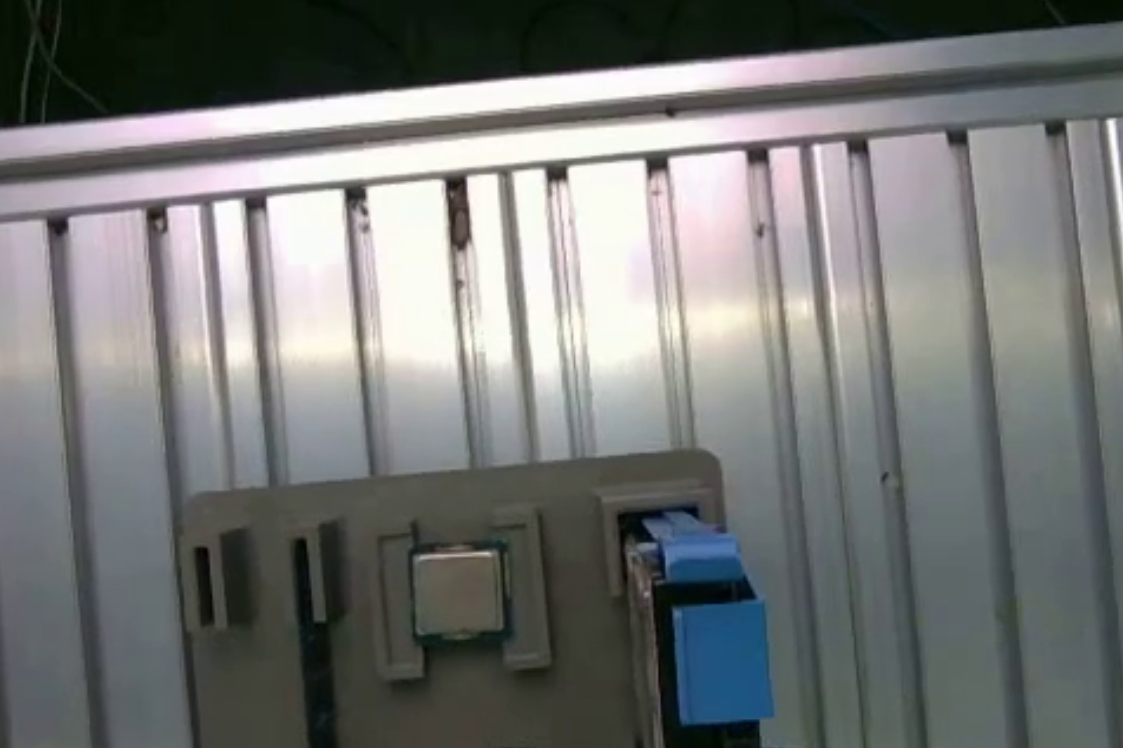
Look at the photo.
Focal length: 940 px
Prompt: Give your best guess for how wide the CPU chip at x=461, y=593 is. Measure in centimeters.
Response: 3.3 cm

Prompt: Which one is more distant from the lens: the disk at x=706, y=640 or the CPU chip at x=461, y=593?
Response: The CPU chip

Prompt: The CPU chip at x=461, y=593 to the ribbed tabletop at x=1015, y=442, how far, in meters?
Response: 0.224 m

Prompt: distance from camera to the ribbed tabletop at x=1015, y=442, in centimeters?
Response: 36.8 cm

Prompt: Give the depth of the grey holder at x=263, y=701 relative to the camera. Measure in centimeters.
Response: 35.8 cm

